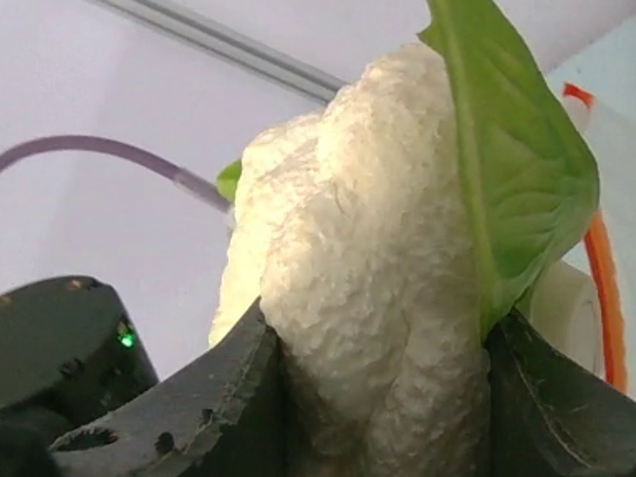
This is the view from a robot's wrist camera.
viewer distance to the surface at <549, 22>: 721 mm
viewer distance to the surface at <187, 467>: 63 mm
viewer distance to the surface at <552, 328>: 131 mm
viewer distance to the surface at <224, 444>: 79 mm
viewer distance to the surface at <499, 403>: 102 mm
